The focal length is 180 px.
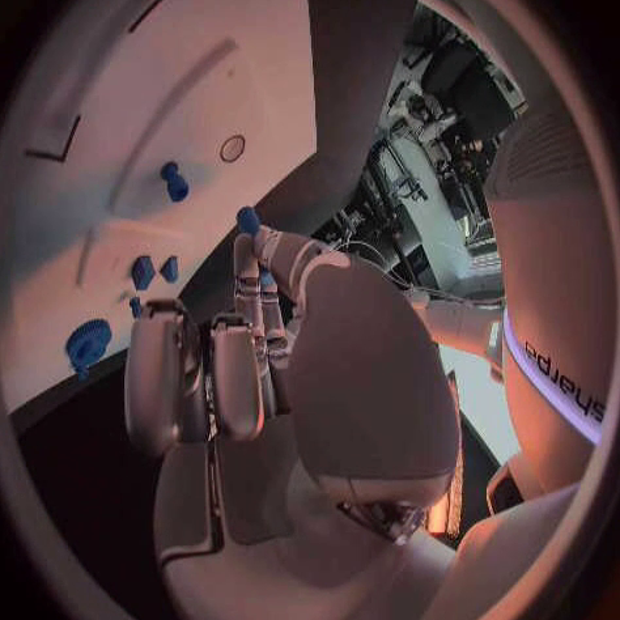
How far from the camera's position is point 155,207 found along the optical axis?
91 millimetres

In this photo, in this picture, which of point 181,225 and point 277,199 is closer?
point 181,225

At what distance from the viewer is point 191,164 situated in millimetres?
90

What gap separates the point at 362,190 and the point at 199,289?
49.7 cm

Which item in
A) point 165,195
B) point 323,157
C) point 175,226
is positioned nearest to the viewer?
point 165,195

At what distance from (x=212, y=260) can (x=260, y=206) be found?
4.11 inches

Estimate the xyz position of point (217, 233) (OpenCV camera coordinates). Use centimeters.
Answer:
(-11.7, -7.8, 19.8)

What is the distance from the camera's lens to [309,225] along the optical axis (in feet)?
1.598

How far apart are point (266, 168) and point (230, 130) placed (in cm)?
7.2

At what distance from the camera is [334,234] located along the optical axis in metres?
1.376

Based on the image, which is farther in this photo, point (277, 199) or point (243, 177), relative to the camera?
point (277, 199)

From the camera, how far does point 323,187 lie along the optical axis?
12.77 inches

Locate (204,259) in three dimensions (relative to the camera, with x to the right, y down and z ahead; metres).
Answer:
(-0.152, -0.059, 0.224)

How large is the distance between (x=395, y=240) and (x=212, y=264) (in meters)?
0.564

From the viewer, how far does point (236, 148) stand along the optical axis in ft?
0.360

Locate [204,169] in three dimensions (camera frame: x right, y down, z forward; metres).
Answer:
(-0.080, -0.086, 0.103)

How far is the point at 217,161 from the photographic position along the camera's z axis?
0.351 feet

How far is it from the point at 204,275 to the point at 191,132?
8.83 inches

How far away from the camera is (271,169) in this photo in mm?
169

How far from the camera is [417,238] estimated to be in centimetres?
131.4

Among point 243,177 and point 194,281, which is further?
point 194,281

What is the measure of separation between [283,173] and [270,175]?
0.074ft

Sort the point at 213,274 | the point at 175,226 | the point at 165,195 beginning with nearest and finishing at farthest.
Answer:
the point at 165,195 → the point at 175,226 → the point at 213,274
